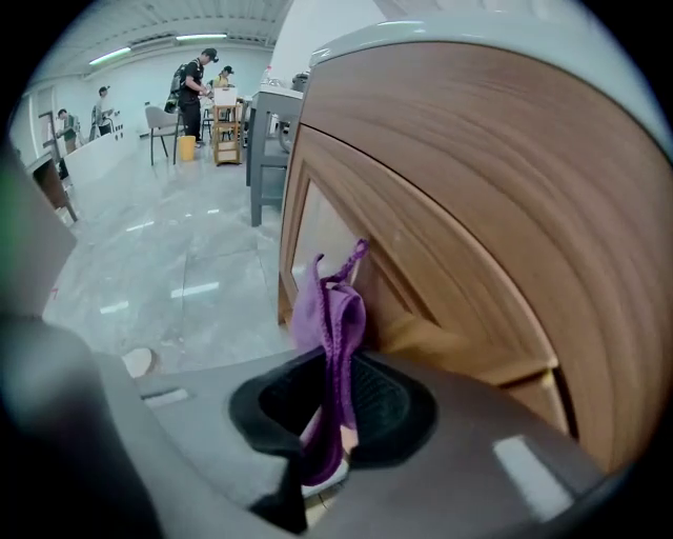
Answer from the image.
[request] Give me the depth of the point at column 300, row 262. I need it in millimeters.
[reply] 265
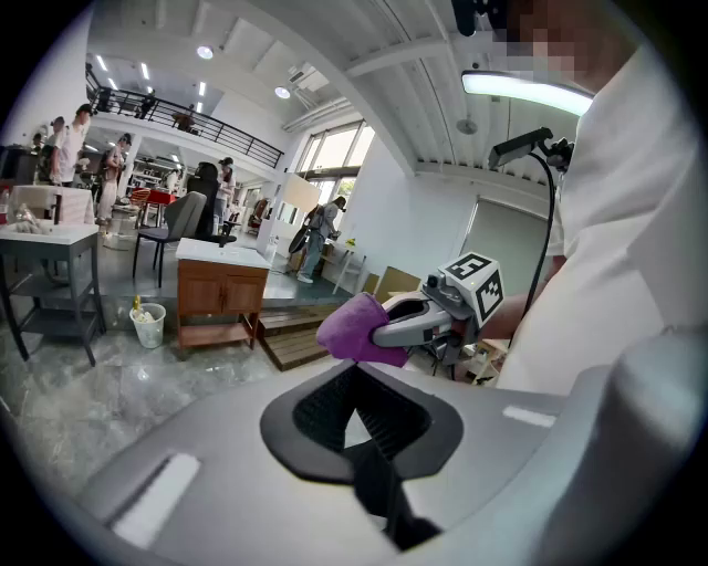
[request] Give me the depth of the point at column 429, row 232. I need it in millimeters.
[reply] 2646
